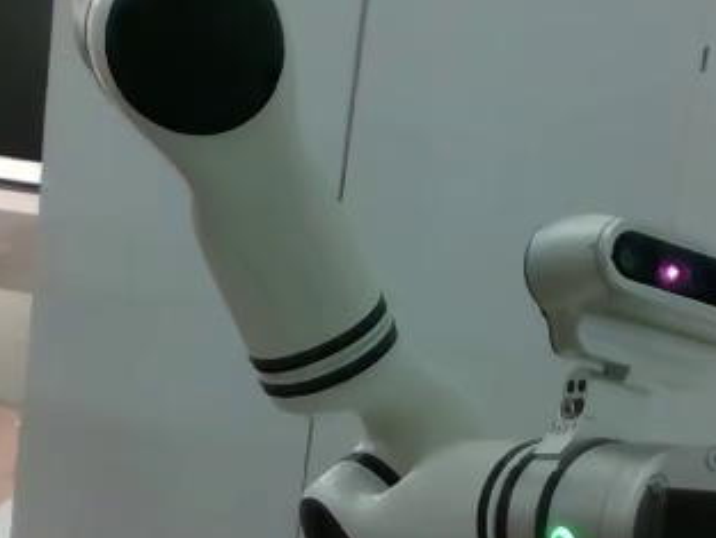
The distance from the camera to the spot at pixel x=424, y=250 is 1.56 meters.
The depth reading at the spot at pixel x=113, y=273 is 1.67 meters.
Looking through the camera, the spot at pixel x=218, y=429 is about 1.66 meters away.
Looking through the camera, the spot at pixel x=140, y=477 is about 1.70 meters away.
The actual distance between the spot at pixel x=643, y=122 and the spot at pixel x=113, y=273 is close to 0.65 meters.
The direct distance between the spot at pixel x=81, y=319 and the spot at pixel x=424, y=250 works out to 0.44 meters.
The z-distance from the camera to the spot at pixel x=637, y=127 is 1.48 meters.
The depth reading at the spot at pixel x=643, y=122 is 1.48 meters.
